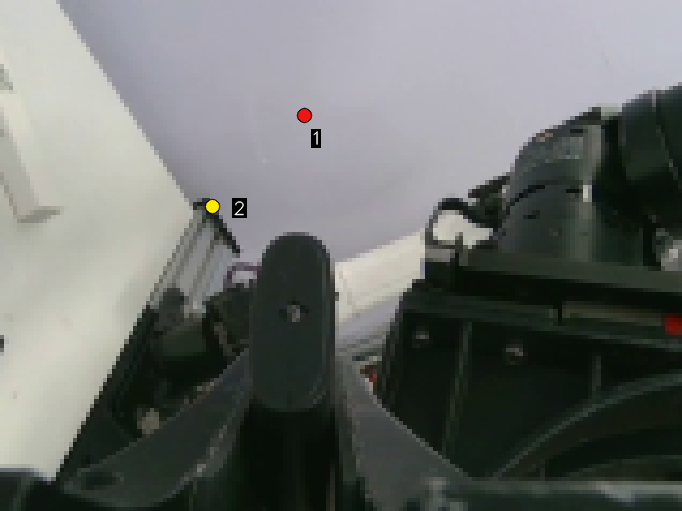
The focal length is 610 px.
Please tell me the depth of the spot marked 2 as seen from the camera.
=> The camera is 82.4 centimetres from the spot marked 2.
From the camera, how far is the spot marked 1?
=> The depth is 76.6 centimetres.
